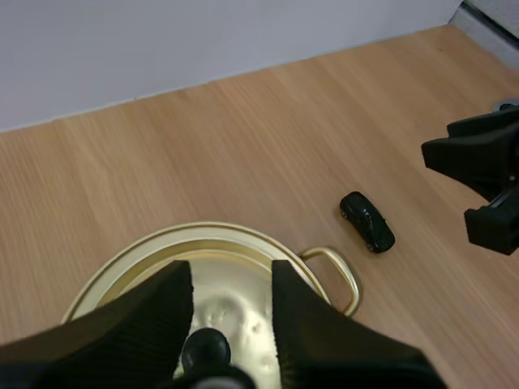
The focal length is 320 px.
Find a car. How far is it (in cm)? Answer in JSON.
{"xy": [366, 221], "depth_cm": 31.7}
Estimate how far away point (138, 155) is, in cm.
33.8
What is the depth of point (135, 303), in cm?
8.3
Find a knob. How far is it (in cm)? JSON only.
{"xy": [204, 349], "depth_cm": 17.1}
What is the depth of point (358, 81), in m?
0.46
